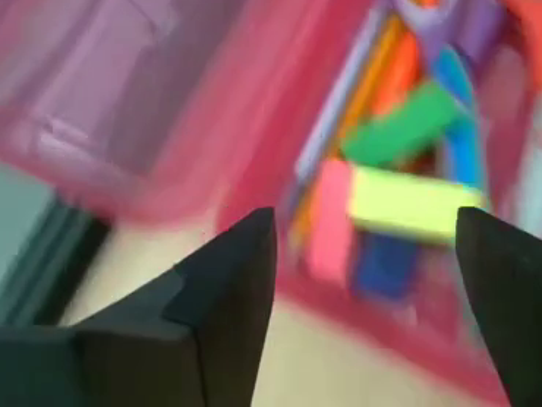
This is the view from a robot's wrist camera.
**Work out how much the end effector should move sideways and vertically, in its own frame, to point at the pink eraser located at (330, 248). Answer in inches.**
0.3 inches to the left / 1.6 inches down.

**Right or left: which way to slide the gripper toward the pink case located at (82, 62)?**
Left.

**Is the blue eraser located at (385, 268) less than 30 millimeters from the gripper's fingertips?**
No.

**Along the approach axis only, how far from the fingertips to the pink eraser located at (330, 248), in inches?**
About 2.3 inches.

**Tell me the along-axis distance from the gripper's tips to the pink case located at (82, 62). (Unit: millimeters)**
About 125 millimeters.

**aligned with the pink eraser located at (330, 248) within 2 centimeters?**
No.

